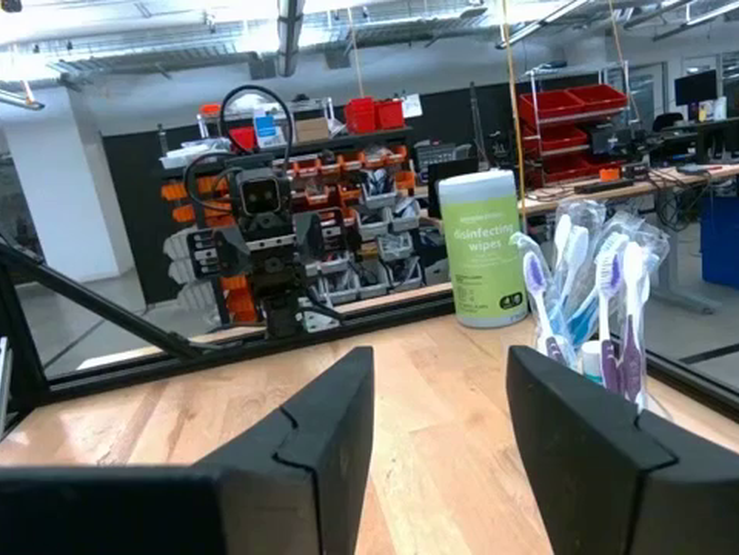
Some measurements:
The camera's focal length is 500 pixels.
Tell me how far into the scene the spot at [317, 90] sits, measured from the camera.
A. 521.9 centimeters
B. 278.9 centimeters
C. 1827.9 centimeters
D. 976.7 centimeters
A
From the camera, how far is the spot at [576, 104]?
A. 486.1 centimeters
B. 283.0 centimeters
A
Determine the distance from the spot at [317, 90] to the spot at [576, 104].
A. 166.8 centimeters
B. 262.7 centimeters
B
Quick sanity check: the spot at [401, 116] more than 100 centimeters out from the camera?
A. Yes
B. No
A
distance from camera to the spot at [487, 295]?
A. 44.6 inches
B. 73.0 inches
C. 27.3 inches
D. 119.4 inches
C
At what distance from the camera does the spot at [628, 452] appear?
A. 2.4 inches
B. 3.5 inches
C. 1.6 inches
A
